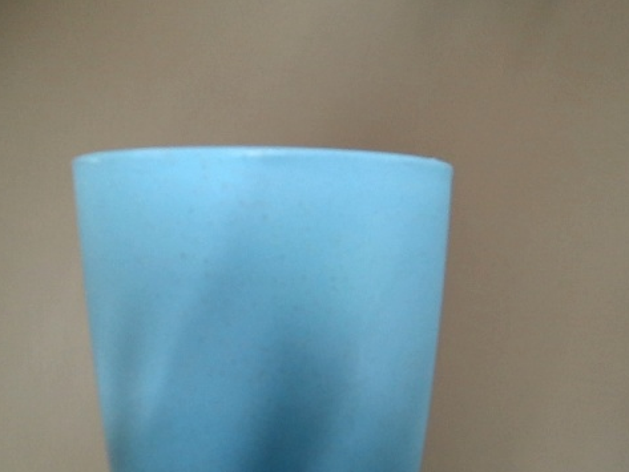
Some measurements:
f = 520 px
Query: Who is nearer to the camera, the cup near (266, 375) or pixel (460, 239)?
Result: the cup near (266, 375)
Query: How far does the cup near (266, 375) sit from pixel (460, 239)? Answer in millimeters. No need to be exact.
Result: roughly 480 mm
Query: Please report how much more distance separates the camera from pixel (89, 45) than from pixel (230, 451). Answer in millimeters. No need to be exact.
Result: roughly 399 mm
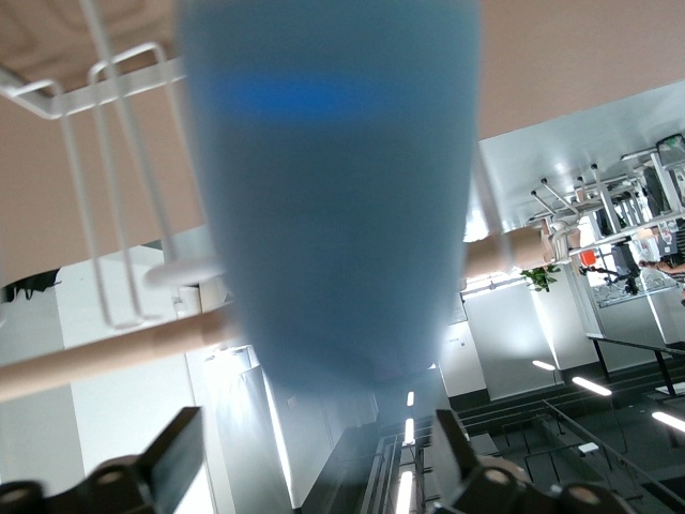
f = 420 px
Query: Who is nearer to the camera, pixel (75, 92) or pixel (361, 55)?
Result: pixel (361, 55)
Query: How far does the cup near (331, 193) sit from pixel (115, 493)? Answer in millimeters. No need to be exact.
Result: roughly 92 mm
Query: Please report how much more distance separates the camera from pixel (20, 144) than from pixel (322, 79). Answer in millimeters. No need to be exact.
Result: roughly 188 mm
